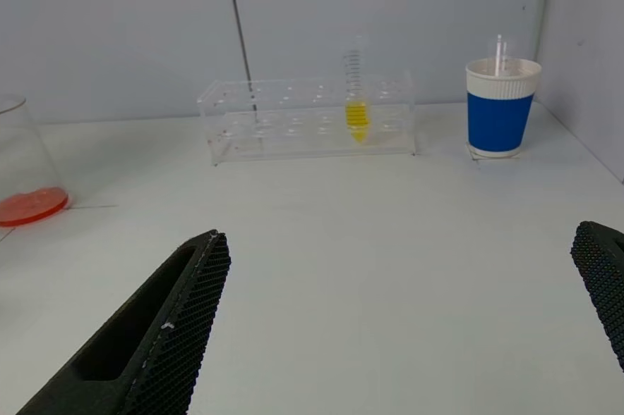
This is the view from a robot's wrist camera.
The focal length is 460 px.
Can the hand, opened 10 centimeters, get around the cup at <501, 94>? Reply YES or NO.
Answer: YES
